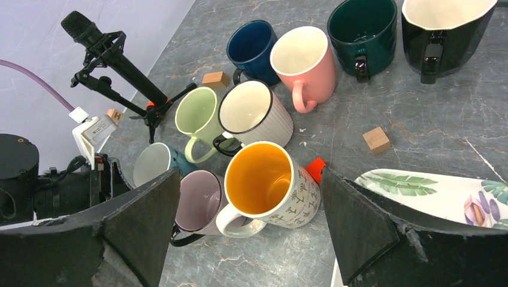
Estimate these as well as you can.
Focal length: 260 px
Q: In a left-right flipped copy of this picture, which side would the lilac mug located at (x=203, y=200) be on relative to the handle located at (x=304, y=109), right or left?
A: Right.
Q: If your gaze crosses the photo side to side and lands on the lilac mug located at (x=203, y=200) later than the handle, which edge is it heading toward, right or left?
A: Left.
